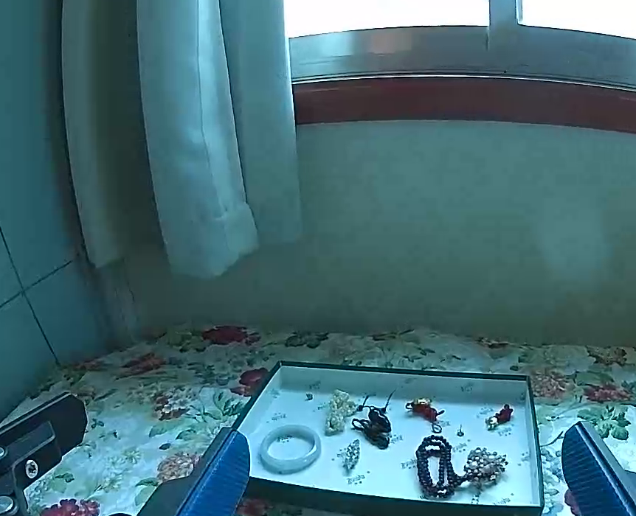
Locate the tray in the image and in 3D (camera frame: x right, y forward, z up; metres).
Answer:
[393,508], at (0.061, 0.358, -0.224)

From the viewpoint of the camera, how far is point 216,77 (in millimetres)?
595

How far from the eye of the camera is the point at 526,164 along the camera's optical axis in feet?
2.100

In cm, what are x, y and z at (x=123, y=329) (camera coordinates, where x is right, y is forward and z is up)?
(-46.2, 98.8, -15.3)

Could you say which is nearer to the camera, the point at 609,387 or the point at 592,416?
the point at 592,416

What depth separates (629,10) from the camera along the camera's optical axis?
0.595 m

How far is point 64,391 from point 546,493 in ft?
2.344

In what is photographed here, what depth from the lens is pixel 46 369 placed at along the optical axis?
775 mm

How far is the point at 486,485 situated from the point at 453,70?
26.48 inches

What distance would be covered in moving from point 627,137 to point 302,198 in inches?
21.45

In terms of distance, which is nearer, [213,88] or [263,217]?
[213,88]

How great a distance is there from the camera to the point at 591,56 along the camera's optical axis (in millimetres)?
639

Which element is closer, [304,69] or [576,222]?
[576,222]

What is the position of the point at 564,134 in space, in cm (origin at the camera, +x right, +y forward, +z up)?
(36.6, 60.6, 20.2)

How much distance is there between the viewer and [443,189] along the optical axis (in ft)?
2.286

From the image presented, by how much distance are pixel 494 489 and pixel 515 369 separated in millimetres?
250

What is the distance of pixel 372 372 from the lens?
1.836ft

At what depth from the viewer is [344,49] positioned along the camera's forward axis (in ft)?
2.641
